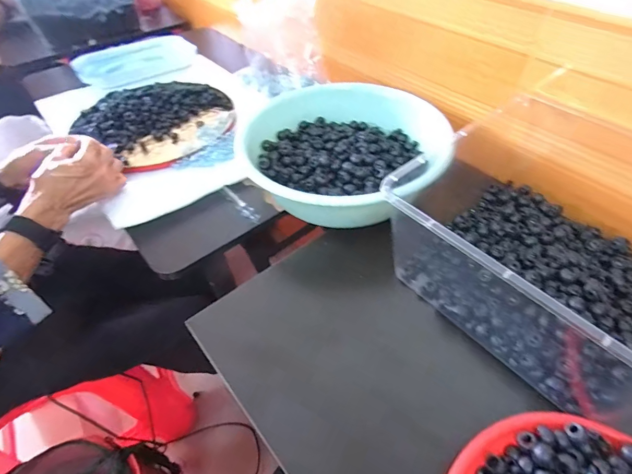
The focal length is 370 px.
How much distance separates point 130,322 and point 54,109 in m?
0.48

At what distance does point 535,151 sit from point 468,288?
0.818ft

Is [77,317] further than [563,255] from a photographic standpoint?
Yes

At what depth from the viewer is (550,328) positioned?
1.189 feet

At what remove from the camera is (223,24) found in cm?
110.2

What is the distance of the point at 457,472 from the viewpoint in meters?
0.30

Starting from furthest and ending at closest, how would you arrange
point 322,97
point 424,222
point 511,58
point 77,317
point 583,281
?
point 77,317 → point 322,97 → point 511,58 → point 583,281 → point 424,222

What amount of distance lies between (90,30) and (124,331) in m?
0.85

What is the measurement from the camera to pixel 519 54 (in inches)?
18.53

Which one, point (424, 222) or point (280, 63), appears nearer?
point (424, 222)

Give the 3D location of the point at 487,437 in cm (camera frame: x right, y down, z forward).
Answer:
(15.0, 17.5, 30.9)

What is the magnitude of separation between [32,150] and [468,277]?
648 mm

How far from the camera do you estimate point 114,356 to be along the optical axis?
662 millimetres

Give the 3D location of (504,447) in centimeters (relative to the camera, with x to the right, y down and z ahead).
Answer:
(16.9, 18.8, 31.5)

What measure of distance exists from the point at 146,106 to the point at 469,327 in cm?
67.8

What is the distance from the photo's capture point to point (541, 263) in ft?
1.35

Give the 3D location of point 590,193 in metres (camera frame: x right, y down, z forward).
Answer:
(0.385, -0.061, 0.487)

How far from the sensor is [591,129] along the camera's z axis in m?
0.46

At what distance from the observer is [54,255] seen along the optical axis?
52.1 centimetres

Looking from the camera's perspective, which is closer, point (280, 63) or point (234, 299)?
point (234, 299)

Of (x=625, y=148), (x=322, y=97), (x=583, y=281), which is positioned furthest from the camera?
(x=322, y=97)

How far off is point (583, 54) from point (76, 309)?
906 mm

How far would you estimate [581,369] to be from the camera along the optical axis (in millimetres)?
335
